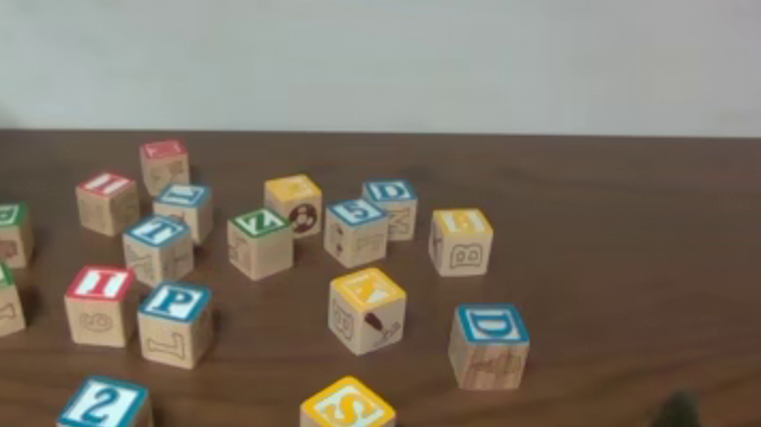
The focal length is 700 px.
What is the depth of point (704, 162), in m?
0.56
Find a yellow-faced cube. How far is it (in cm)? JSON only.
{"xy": [344, 415], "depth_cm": 28.4}
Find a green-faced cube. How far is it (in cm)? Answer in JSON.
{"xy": [258, 230], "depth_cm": 41.3}
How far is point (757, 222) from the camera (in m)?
0.47
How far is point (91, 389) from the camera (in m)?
0.30
